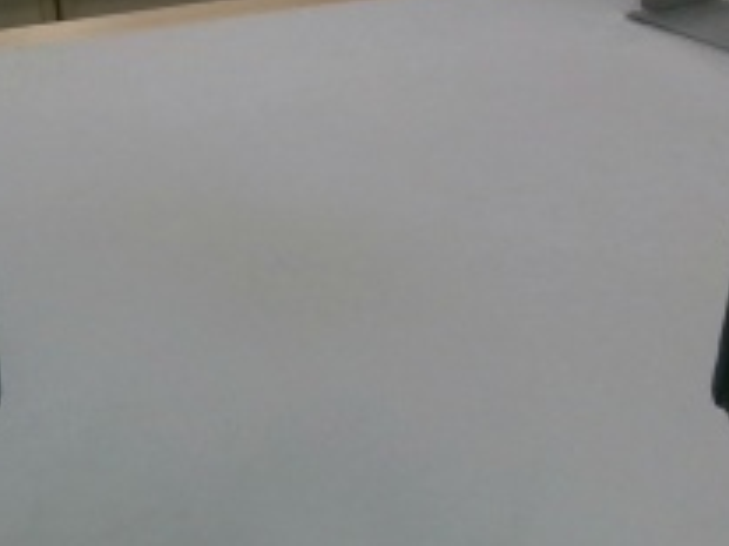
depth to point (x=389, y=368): 0.219 meters
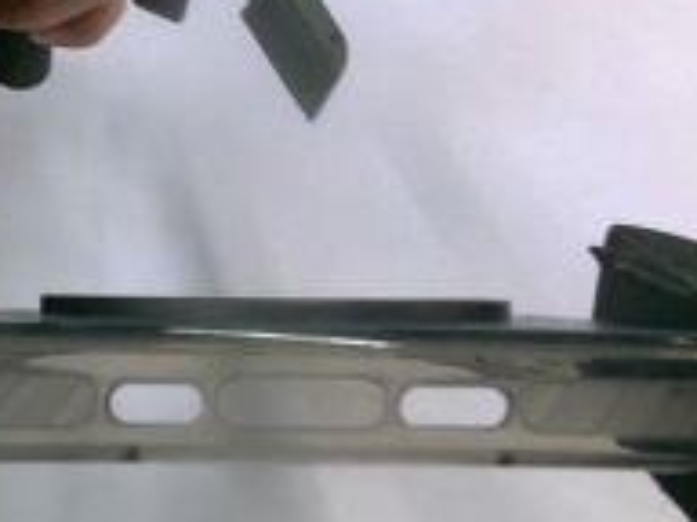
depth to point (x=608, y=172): 0.350 meters
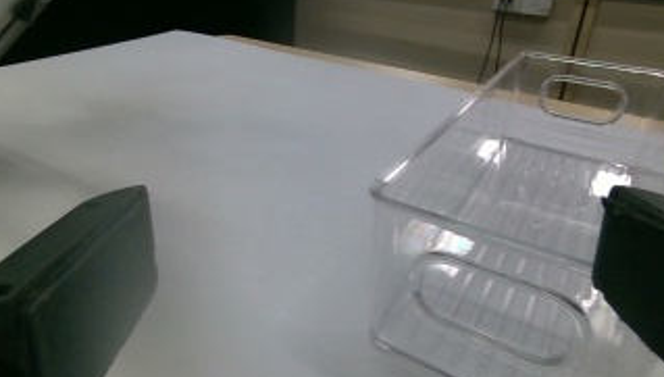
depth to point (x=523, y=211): 0.282 meters
